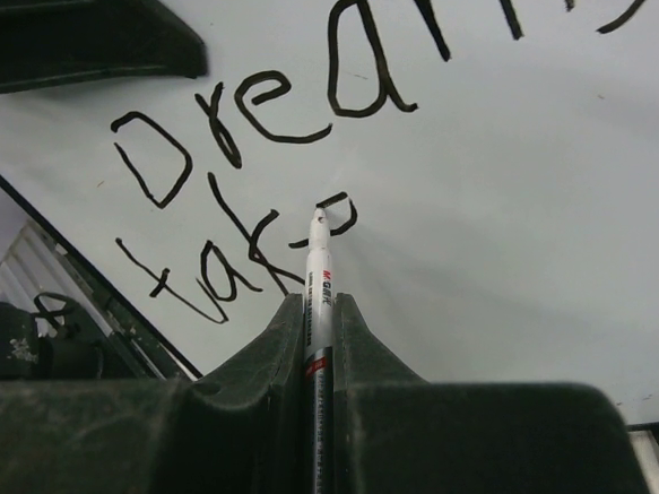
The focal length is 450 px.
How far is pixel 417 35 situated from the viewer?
0.473 ft

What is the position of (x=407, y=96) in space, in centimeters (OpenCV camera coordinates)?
(2.8, -5.4, 15.7)

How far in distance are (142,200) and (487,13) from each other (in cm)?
16.2

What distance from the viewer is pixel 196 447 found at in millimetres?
37

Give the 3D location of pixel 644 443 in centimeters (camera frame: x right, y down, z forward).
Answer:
(18.7, 11.7, 25.5)

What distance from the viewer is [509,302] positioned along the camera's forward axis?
20.6cm

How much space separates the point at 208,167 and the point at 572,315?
0.179 metres

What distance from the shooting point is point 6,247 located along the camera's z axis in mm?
657

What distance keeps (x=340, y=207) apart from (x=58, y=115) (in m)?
0.123

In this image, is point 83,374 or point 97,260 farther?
point 83,374

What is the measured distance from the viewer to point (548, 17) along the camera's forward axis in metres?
0.134

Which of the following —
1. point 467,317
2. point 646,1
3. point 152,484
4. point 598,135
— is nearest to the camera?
point 152,484

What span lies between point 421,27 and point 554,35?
4.2 cm

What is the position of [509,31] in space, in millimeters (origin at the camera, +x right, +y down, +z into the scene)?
(57, -69, 138)

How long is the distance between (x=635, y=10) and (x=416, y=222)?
0.101 meters

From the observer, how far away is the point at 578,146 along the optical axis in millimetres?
157

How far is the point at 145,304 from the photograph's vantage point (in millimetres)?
252

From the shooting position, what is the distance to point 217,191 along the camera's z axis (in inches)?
7.77

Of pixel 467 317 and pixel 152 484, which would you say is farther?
pixel 467 317

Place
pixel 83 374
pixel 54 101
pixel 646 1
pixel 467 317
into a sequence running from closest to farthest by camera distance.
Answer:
pixel 646 1 → pixel 54 101 → pixel 467 317 → pixel 83 374

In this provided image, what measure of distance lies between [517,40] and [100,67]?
14.0 cm

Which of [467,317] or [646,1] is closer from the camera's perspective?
[646,1]

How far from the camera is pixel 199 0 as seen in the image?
0.148 metres
